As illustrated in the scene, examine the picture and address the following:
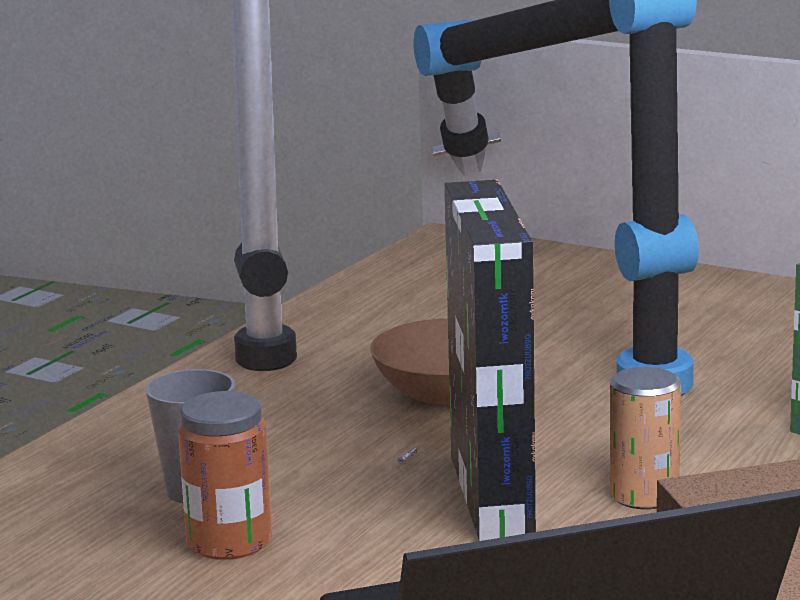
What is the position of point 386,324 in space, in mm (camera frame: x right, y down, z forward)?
(-16, 29, 2402)

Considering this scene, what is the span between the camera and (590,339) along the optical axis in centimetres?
233.5

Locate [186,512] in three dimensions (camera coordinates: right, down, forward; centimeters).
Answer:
(-19.4, 19.3, 184.5)

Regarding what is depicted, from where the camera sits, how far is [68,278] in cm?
520.3

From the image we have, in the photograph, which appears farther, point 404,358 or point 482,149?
point 482,149

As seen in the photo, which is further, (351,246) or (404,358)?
(351,246)

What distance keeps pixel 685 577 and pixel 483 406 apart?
330mm

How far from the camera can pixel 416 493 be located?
1.963 m

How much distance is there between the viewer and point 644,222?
6.935 feet

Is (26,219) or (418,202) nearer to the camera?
(418,202)

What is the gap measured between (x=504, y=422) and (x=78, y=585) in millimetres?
407

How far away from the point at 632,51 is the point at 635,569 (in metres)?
0.725

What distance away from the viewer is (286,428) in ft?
6.960

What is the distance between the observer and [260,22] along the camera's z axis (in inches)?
84.84

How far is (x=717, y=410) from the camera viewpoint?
2130 mm

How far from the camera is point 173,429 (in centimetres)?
192.2

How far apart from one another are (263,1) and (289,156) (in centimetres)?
268.8
